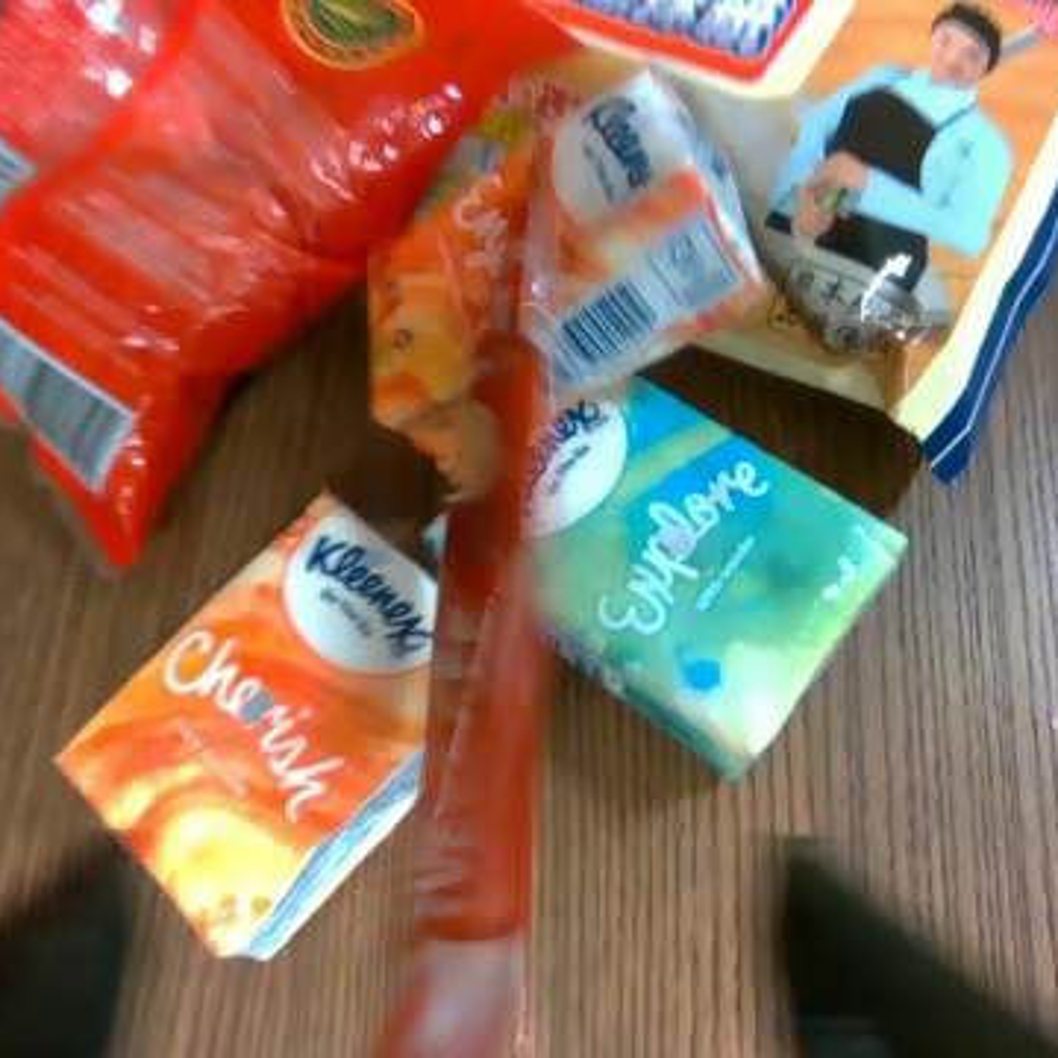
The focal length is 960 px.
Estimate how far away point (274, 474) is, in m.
0.23
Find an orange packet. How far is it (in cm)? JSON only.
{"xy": [242, 762], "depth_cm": 17.4}
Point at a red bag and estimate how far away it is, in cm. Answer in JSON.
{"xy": [183, 151], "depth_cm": 19.9}
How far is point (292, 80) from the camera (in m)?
0.20
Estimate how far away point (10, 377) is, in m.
0.21
